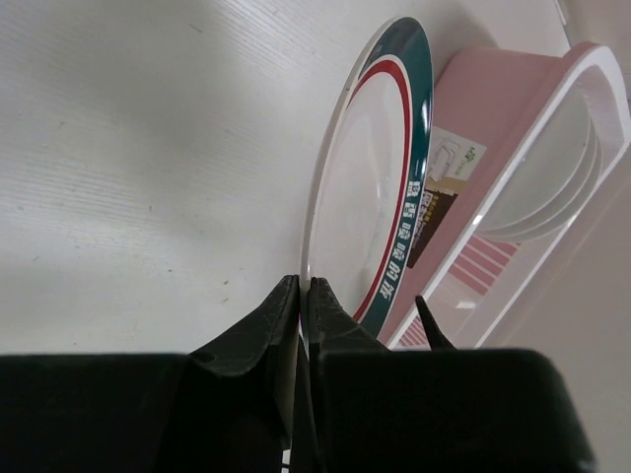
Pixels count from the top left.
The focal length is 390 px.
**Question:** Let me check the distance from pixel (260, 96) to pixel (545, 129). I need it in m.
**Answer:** 0.266 m

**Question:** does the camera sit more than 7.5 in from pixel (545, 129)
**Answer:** yes

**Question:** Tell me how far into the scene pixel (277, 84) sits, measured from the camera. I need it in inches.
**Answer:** 13.3 in

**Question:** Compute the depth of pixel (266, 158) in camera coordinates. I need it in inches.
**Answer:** 14.5 in

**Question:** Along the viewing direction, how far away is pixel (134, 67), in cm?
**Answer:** 26.7 cm

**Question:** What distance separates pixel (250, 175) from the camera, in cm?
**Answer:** 37.1 cm

